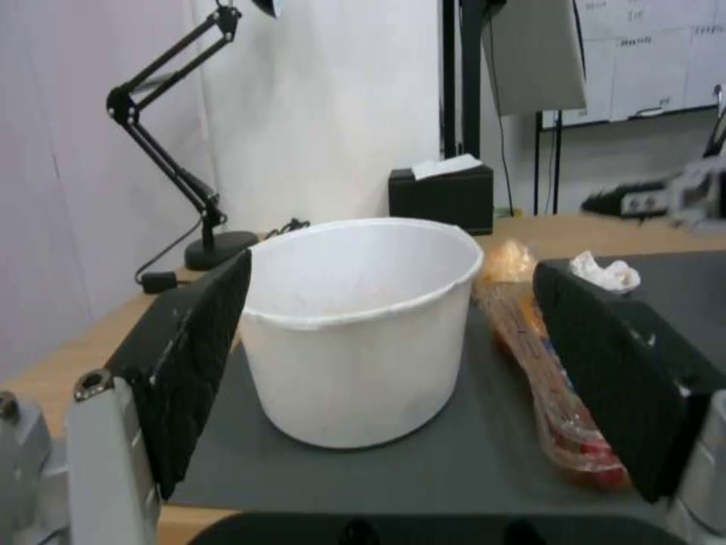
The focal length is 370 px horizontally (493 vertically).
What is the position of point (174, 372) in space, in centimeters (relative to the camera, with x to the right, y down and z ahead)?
(-4.4, 1.7, 8.5)

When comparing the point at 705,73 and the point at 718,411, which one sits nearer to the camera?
the point at 718,411

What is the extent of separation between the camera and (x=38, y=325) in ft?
3.343

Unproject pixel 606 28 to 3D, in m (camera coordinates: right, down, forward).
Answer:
(1.661, -1.249, 2.470)

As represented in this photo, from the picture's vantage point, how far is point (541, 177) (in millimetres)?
2780

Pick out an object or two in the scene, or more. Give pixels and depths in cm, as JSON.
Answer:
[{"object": "bowl", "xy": [356, 332], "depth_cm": 24.5}]

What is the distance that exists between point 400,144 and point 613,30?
8.308 feet

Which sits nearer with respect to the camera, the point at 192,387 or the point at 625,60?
the point at 192,387

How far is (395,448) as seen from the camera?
292 millimetres

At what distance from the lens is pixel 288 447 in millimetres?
304

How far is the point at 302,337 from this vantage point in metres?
0.251

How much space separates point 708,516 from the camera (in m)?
0.068

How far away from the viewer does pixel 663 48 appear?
2.467 m

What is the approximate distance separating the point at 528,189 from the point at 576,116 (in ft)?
1.604

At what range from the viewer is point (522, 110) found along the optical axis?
187.1cm

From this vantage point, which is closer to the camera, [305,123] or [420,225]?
[420,225]

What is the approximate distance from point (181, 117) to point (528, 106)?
1635mm

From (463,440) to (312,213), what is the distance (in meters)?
0.657
